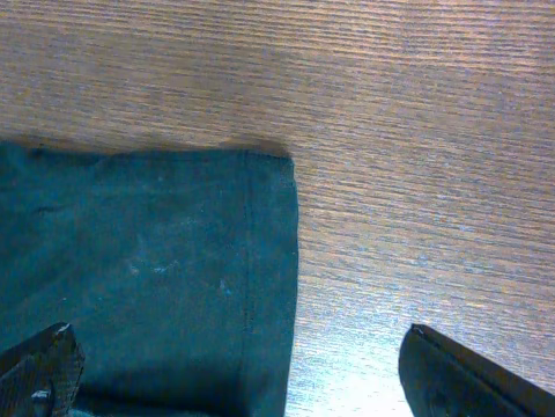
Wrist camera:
Operator: Could you estimate how far the black fabric at (133, 244) is from the fingertips of the gripper, in mm?
Robot: approximately 104 millimeters
